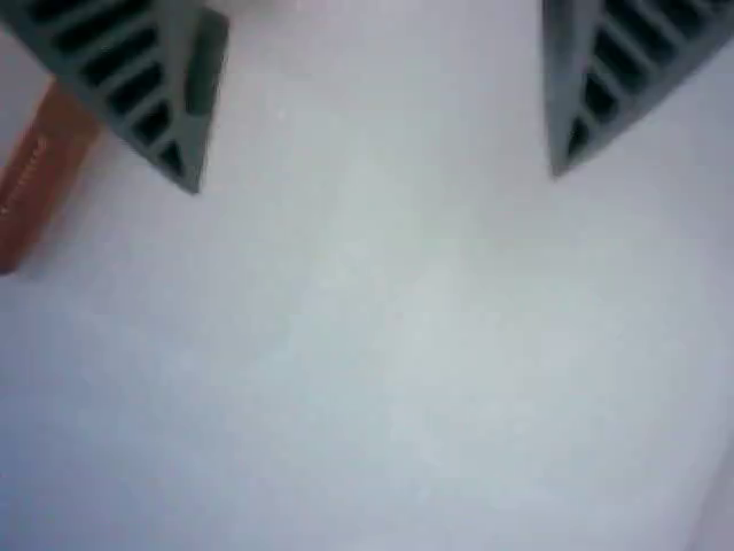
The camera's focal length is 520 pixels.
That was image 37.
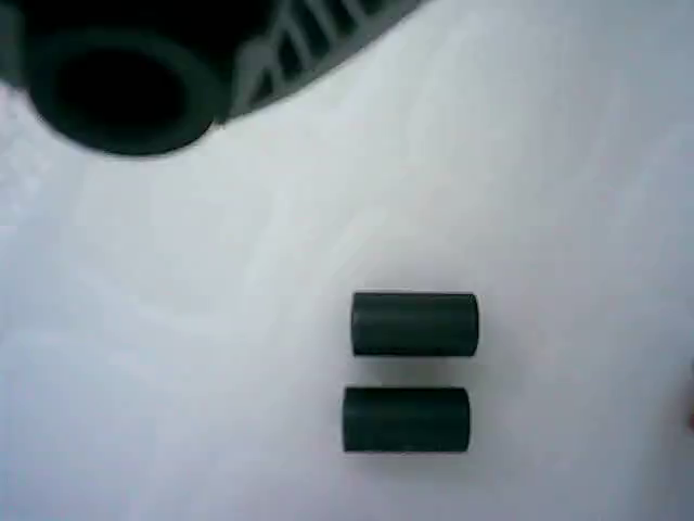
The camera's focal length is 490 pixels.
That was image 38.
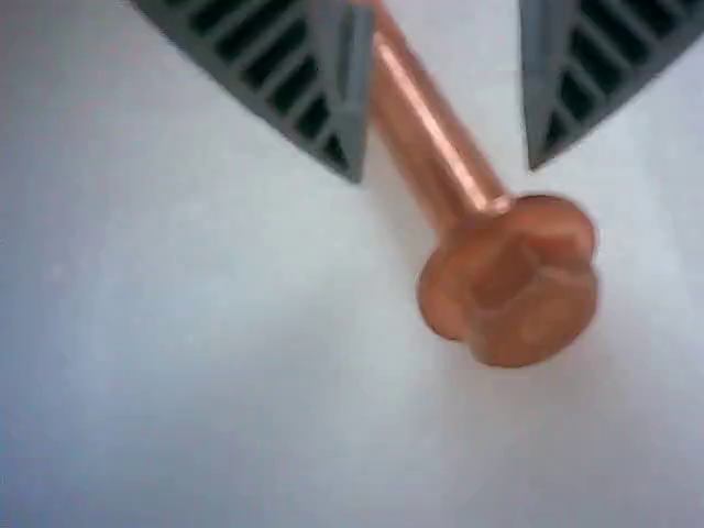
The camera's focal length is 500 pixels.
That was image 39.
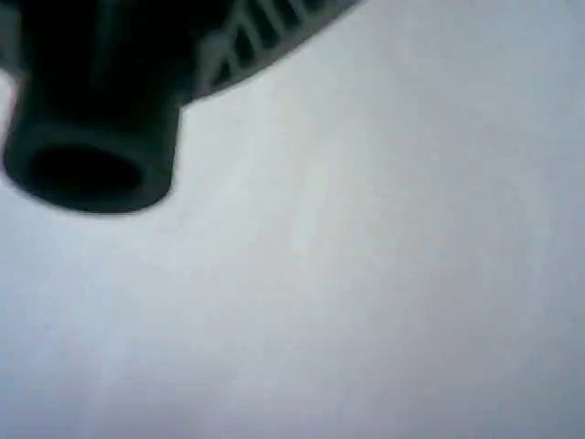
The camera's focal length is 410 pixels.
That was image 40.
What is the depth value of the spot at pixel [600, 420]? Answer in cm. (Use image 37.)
18.5 centimeters
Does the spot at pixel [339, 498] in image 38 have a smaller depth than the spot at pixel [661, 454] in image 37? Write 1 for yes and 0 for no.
0
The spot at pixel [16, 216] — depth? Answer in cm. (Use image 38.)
29.7 centimeters
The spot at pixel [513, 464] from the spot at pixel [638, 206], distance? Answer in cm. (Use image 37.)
10.2 centimeters
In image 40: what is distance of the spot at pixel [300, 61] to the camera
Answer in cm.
17.2 centimeters
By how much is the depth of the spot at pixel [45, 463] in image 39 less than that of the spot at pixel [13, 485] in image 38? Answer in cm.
9.1 centimeters
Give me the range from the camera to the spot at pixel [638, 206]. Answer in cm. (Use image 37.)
18.6 centimeters
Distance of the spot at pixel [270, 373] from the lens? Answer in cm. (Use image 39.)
17.8 centimeters
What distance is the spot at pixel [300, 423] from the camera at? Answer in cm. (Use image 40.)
25.4 centimeters
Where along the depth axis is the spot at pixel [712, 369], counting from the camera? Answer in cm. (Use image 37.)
18.9 centimeters
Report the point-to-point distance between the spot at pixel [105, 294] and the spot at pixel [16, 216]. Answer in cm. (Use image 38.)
7.2 centimeters
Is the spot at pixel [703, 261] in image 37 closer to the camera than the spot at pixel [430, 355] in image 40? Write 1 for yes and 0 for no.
1
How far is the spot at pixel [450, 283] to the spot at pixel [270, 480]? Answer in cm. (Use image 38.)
16.4 centimeters
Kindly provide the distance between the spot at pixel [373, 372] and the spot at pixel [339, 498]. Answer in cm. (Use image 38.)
7.7 centimeters
